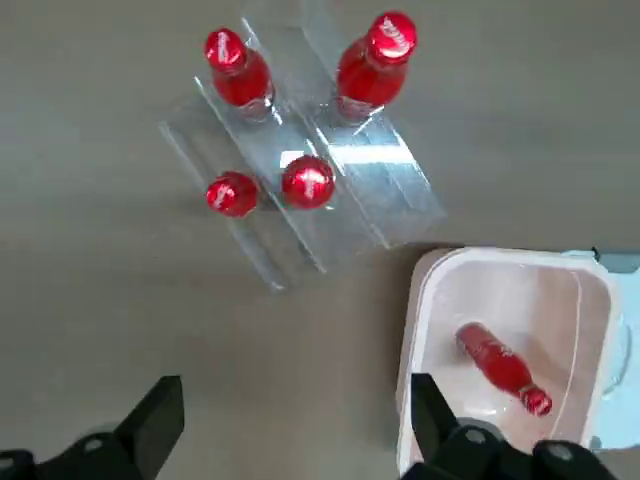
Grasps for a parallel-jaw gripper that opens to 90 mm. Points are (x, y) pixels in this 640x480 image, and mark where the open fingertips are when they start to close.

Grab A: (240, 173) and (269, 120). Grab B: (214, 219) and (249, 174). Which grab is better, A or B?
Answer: B

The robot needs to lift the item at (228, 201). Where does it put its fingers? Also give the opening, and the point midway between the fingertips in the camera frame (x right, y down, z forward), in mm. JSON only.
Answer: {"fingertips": [[227, 169], [241, 221]], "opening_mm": 53, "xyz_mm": [-86, -46, 383]}

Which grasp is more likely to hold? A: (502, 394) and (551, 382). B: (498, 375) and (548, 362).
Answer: A

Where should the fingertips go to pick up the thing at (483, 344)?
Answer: [[506, 401], [538, 373]]

